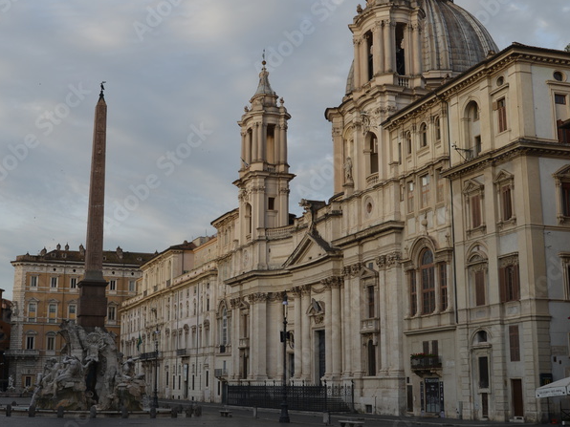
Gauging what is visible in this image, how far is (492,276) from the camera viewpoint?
42438 mm

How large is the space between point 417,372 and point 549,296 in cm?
1057

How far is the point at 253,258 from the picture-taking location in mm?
75933

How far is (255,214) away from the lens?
76285 millimetres

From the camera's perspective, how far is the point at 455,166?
4504 cm

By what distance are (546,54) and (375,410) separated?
23.1m

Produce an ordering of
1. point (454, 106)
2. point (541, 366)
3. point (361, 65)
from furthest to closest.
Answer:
point (361, 65) → point (454, 106) → point (541, 366)

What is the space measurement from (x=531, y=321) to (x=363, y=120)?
21.7m

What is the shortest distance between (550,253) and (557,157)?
4.56 meters

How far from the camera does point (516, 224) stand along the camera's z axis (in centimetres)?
4087

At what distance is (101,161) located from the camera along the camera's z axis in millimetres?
43743

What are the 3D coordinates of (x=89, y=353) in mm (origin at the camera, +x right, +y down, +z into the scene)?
(-9527, 6844, 43145)

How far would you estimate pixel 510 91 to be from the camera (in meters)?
42.1

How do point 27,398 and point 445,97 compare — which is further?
point 27,398

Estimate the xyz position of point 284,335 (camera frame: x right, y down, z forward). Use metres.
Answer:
(-0.04, 6.35, 46.45)

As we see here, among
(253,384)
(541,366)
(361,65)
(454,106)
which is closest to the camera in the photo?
(541,366)

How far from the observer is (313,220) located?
219ft

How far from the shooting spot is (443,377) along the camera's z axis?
46.2 meters

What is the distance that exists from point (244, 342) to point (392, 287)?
26.7 meters

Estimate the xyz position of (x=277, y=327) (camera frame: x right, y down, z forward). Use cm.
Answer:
(-61, 930, 7312)

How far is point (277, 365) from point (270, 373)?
2.86ft

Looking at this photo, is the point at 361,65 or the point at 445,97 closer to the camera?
the point at 445,97

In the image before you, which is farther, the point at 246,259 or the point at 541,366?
the point at 246,259
